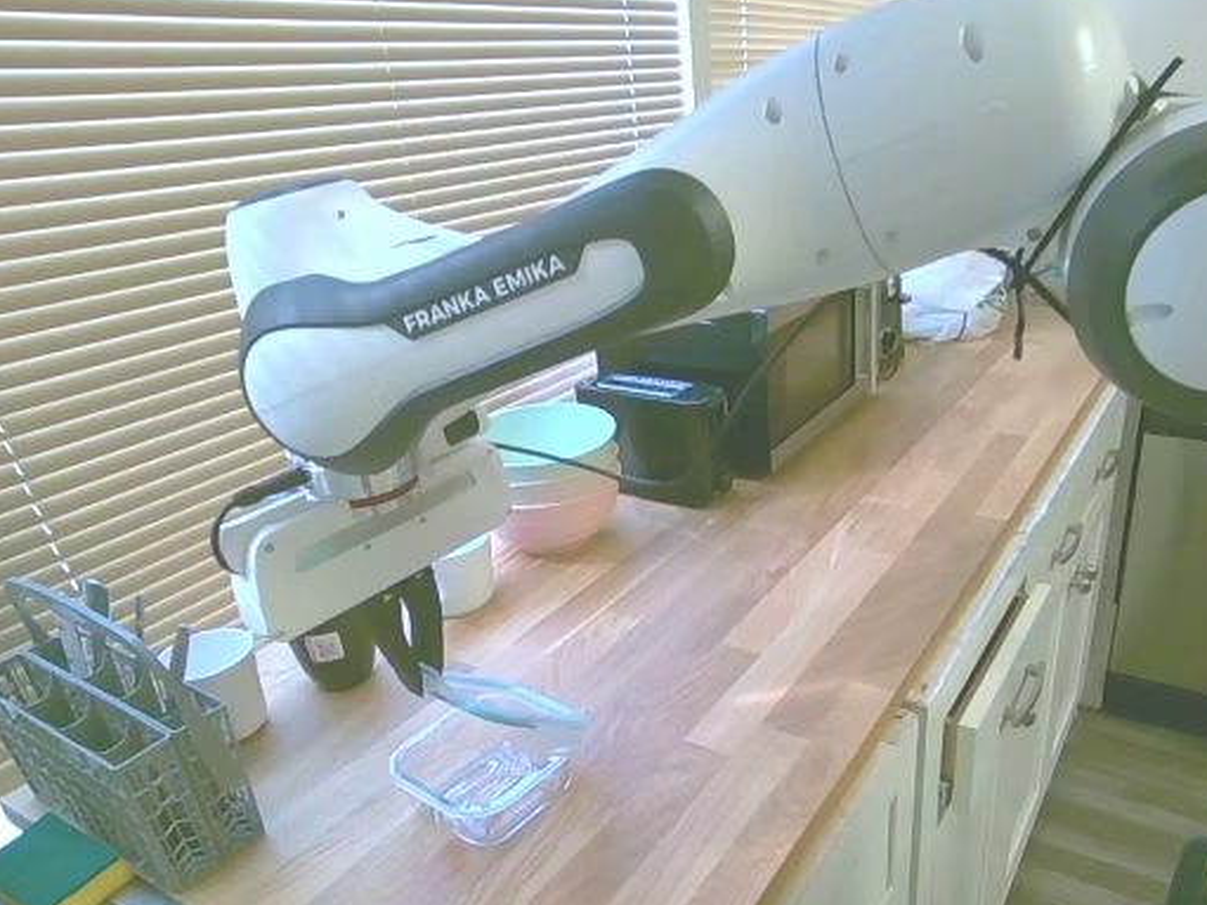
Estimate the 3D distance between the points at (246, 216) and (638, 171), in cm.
25.3
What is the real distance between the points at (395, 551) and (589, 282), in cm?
31.1
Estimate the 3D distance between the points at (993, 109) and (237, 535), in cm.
46.8
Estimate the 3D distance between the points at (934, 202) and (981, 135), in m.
0.03
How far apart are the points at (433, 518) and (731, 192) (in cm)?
35.6
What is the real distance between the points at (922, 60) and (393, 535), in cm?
43.8
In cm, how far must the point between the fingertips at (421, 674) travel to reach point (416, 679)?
1.6
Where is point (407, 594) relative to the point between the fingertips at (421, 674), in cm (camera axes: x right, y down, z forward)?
0.1, -6.2, -3.6
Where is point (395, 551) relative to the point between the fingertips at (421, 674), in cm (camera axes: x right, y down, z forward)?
0.3, -9.3, -6.5
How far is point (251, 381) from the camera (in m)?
0.44
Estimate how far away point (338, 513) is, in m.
0.59
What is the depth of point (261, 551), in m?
0.55
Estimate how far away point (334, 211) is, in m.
0.51
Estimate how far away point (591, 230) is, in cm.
38.1
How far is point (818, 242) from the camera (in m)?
0.40
